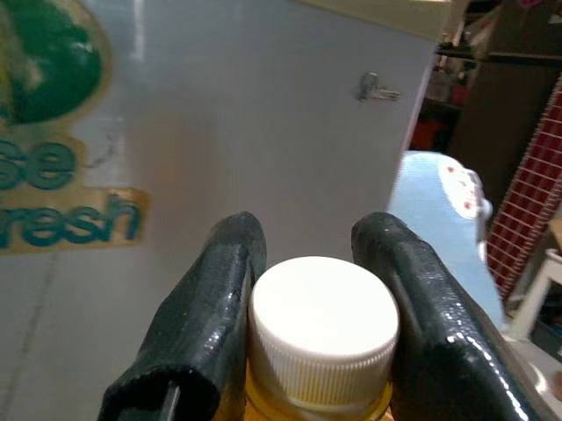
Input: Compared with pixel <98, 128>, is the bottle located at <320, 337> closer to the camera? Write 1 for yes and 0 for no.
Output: 1
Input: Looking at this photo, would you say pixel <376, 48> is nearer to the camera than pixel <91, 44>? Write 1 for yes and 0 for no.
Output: 0
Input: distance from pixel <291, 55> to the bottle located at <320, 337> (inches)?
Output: 9.1 inches.
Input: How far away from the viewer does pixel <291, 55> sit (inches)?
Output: 9.9 inches.
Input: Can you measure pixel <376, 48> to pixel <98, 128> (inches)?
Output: 8.4 inches.
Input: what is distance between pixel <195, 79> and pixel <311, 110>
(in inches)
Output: 3.7 inches.
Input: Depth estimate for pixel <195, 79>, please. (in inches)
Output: 9.0 inches.
